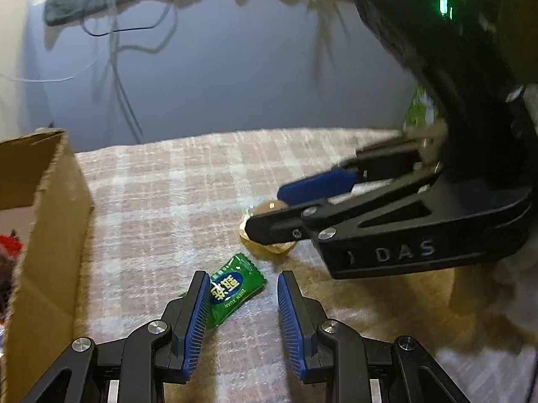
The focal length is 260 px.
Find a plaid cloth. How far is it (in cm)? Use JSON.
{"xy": [174, 202], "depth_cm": 18.0}
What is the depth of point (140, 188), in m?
0.186
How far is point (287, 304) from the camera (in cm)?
9.7
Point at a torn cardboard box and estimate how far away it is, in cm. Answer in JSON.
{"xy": [52, 227], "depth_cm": 10.2}
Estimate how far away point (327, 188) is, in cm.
15.3
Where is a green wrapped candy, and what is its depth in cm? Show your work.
Position in the image: (234, 294)
Opposite edges: (212, 273), (239, 307)
Apparent size = √((239 - 212)² + (307 - 273)²) = 43 px
Physical size ≈ 2.4 cm
Depth = focal length × physical size / apparent size = 260 × 2.4 / 43 = 14.5 cm
